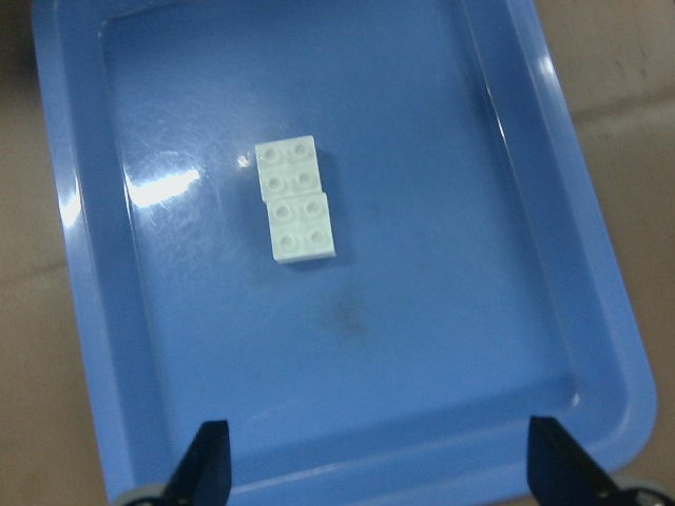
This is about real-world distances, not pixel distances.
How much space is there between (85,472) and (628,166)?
0.341 meters

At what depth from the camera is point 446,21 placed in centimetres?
28.9

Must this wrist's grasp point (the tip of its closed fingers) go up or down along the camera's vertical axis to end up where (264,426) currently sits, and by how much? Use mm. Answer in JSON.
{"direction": "down", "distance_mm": 34}

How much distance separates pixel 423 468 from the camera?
24.3 centimetres

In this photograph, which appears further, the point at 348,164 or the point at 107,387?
the point at 348,164

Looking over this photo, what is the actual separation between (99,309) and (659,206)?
303 mm

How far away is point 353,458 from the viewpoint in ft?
0.842

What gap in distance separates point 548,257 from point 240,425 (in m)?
0.187

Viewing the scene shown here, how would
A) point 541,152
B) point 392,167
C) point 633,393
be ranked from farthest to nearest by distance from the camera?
point 392,167, point 541,152, point 633,393

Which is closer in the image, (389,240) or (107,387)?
(107,387)

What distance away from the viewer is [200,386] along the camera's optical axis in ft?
0.865

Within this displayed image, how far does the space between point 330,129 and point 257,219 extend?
0.067 m

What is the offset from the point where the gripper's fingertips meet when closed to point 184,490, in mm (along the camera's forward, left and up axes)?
(-50, 47, 4)

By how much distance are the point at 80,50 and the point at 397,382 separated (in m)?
0.258

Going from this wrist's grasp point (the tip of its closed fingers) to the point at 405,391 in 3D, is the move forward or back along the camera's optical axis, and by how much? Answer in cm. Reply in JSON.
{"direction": "forward", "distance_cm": 10.0}

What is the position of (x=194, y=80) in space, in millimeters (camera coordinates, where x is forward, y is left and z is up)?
(289, 86, 102)

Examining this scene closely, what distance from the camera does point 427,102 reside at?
0.282m

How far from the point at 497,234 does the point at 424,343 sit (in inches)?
2.83

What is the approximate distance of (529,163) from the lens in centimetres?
26.4

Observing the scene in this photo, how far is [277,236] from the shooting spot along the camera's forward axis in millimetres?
254

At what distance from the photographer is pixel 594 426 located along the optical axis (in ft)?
0.783

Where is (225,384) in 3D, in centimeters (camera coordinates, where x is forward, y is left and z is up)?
(26.3, 6.1, -7.0)

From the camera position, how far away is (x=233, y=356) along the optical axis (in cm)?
26.5

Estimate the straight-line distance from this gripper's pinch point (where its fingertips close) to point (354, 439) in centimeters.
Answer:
10.6

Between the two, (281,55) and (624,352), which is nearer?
(624,352)

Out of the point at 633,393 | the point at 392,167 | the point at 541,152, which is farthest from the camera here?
the point at 392,167

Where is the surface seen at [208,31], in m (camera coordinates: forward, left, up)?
(0.294, 0.079, 0.133)
